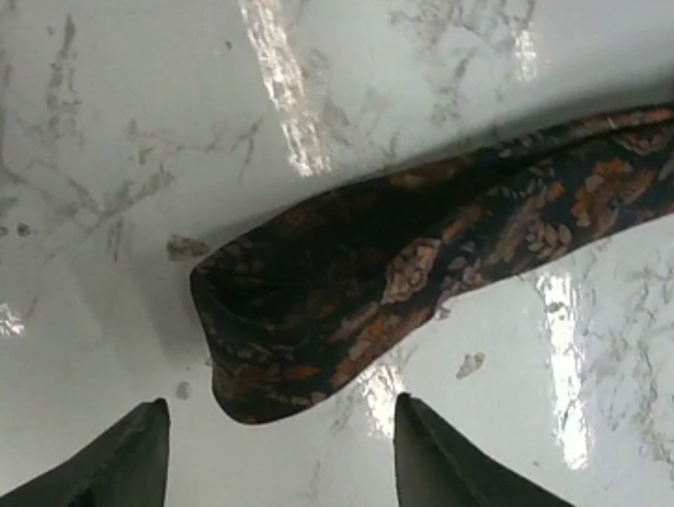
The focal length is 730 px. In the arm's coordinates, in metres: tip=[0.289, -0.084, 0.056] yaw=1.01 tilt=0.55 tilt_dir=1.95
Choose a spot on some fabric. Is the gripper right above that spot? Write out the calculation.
Fabric: pixel (302, 301)
Spot straight below the gripper: (243, 360)
Gap right in the picture ≈ 0.018 m
Gap up in the picture ≈ 0.009 m
Picture right, in the arm's axes = (cos(yaw), sin(yaw)) = (cos(1.01), sin(1.01)) = (0.532, 0.847)
Picture up, in the arm's axes = (-sin(yaw), cos(yaw)) = (-0.847, 0.532)
Move = gap right × picture right + gap up × picture up = 0.018 × (0.532, 0.847) + 0.009 × (-0.847, 0.532) = (0.002, 0.020) m
Goal = tip + move = (0.289, -0.084) + (0.002, 0.020) = (0.291, -0.064) m
Distance to move = √(0.002² + 0.020²) = 0.02010 m
Lined up (within 0.02 m)? 0.02010 ≥ 0.02, so no
